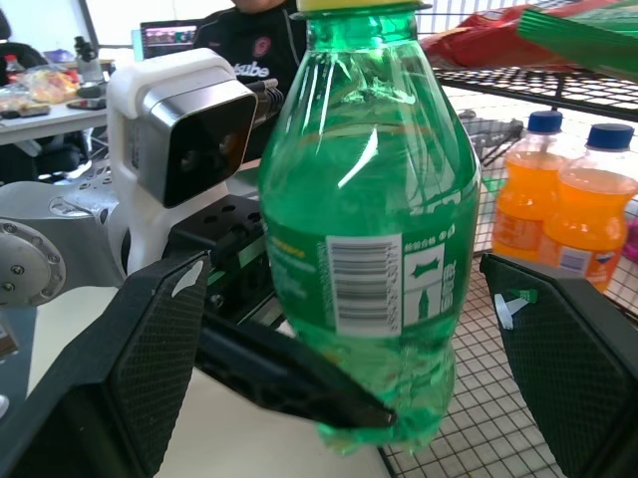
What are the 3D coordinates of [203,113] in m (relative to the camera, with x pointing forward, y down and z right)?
(0.120, -0.039, -0.034)

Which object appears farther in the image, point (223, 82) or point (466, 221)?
point (223, 82)

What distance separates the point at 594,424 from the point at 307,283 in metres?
0.069

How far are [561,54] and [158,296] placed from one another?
17.3 centimetres

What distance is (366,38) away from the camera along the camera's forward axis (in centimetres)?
9.1

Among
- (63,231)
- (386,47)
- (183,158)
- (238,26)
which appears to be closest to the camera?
(386,47)

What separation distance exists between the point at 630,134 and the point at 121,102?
33.2cm

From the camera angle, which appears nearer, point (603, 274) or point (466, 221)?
point (466, 221)

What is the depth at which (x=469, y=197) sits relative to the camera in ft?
0.330

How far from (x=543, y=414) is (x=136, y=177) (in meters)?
0.134

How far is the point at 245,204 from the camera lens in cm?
15.6

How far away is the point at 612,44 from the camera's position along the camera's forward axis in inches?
5.34

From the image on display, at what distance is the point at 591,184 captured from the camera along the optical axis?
0.970 feet

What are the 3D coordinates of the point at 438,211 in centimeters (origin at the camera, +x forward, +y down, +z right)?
(9.6, -0.7, 3.0)

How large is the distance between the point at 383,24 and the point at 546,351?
78 mm

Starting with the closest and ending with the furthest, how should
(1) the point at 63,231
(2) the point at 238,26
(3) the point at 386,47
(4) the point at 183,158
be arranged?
1. (3) the point at 386,47
2. (4) the point at 183,158
3. (1) the point at 63,231
4. (2) the point at 238,26

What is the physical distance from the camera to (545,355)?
2.90 inches

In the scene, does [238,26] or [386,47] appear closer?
[386,47]

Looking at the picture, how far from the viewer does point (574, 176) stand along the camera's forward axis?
304 mm

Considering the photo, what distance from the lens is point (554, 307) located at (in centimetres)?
7.1

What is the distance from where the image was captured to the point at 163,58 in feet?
0.406

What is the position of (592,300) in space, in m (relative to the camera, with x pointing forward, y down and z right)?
(0.068, 0.011, 0.049)

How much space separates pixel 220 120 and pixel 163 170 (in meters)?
0.025
